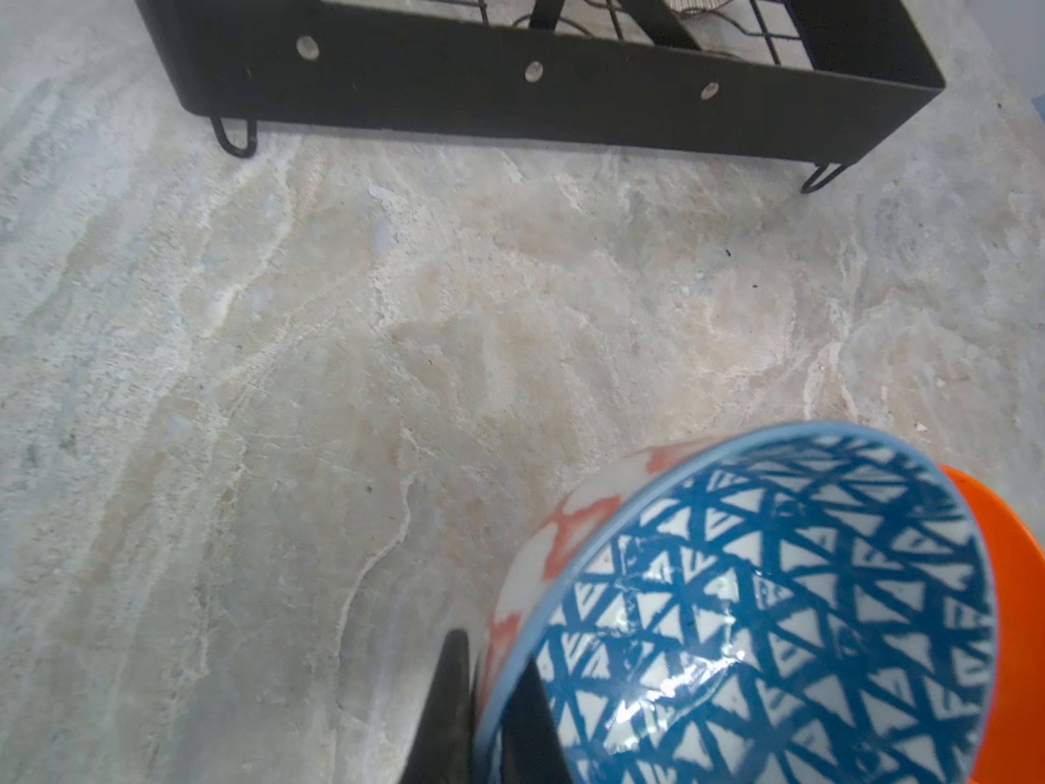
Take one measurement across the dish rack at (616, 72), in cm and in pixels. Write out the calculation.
Real size ≈ 38.7 cm
Opposite edges: (177, 96), (934, 96)
Apparent size = 934 − 177 = 757 px
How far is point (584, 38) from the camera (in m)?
0.187
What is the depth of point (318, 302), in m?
0.204
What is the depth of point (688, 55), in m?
0.201
